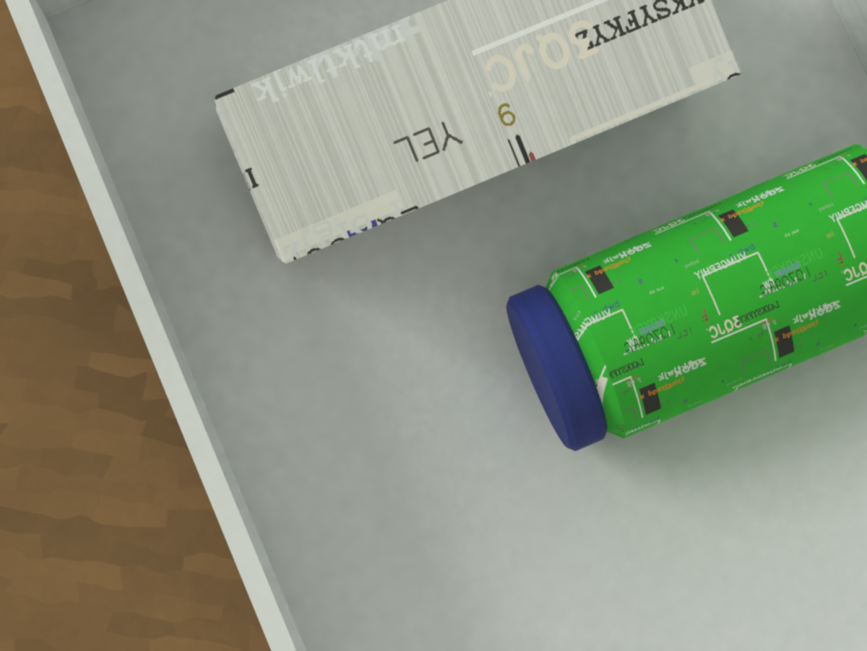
Between the jar at (700, 303) and pixel (693, 141), how far is it?
a: 35 in
b: 4 in
c: 8 in
d: 17 in
b

I'd like to know the distance between the box at (455, 104) and pixel (577, 255).
a: 8 in
b: 4 in
b

What's the depth of the box at (455, 104) in this frame?
a: 29 in
b: 140 in
c: 49 in
d: 82 in
a

Estimate how far from the lens the jar at (700, 303) is.
a: 51 in
b: 17 in
c: 29 in
d: 10 in
c

Find the distance between pixel (728, 144) and the camera.
a: 100 in
b: 176 in
c: 57 in
d: 32 in
d

distance from camera to pixel (693, 141)?
a: 13 in
b: 8 in
c: 20 in
d: 32 in
d

How far is pixel (728, 144) away from pixel (61, 77)?
a: 7 in
b: 10 in
b

What's the depth of pixel (93, 200) in this frame?
a: 137 in
b: 82 in
c: 49 in
d: 29 in
d

